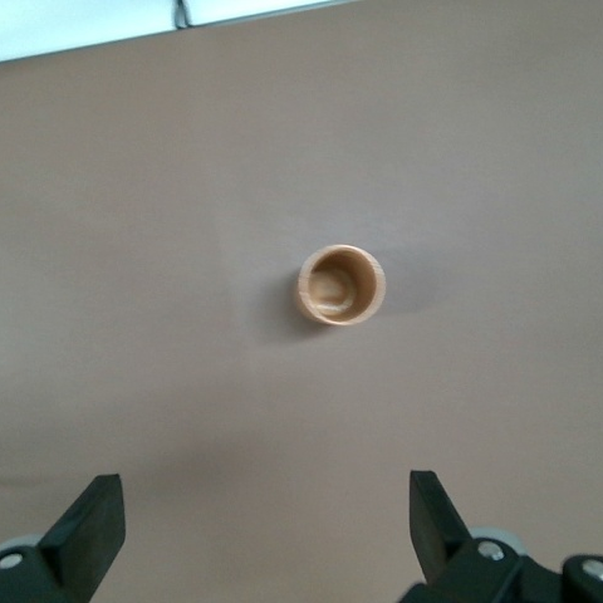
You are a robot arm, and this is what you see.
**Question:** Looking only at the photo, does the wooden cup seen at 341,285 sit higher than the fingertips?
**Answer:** yes

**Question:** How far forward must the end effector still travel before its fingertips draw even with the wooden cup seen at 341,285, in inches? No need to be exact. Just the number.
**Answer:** 17

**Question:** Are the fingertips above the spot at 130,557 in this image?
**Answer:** yes

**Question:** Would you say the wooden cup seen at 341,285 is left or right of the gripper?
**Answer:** right

